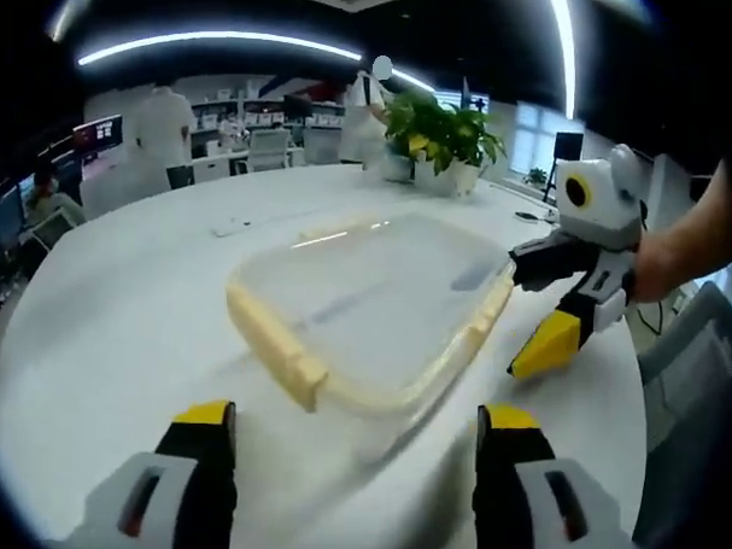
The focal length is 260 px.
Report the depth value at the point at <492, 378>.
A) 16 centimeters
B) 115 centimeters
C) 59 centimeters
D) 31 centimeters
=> A)
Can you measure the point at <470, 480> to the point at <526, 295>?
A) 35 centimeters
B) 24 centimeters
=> B)
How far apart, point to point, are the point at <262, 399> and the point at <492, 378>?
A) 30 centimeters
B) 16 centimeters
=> B)
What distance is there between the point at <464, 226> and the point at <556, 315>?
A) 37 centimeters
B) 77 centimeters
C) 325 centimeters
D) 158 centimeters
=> A)
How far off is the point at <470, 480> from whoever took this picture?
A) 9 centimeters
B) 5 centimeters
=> A)
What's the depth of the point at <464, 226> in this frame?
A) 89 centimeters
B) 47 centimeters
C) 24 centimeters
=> B)
